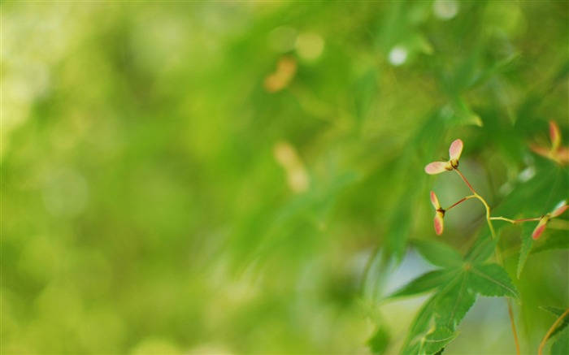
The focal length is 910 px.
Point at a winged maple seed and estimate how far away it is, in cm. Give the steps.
Position in the image: (437, 214)
Edge pixels: (434, 192), (440, 234)
Span in pixels = √((440 - 434)² + (234 - 192)²) = 42 px
Physical span ≈ 2.0 cm
Distance = focal length × physical span / span in pixels = 910 × 2.0 / 42 = 43.3 cm
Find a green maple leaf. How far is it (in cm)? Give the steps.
Position in the image: (451, 292)
Edge pixels: (402, 352), (493, 244)
Span in pixels = √((493 - 402)² + (352 - 244)²) = 141 px
Physical span ≈ 6.8 cm
Distance = focal length × physical span / span in pixels = 910 × 6.8 / 141 = 43.9 cm
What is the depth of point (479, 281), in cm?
42.8
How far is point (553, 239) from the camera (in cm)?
45.1
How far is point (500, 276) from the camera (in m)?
0.417
